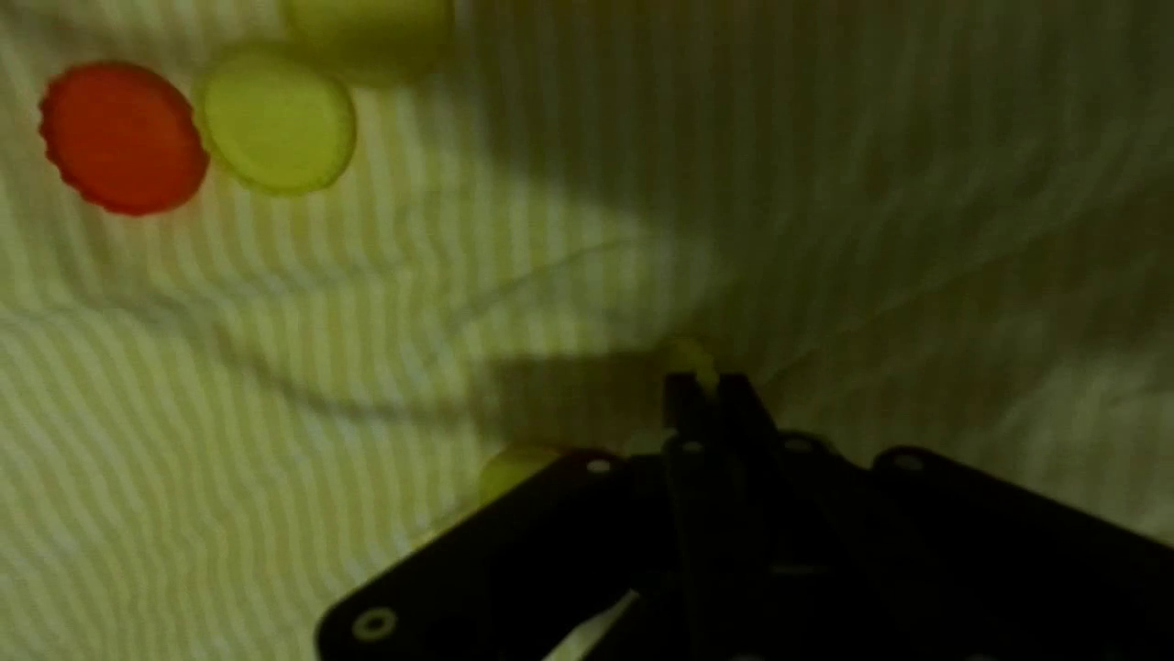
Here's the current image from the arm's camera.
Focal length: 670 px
the red disc seen at (128, 154) width (real) = 3.4 centimeters
depth to the red disc seen at (128, 154) = 14.9 centimeters
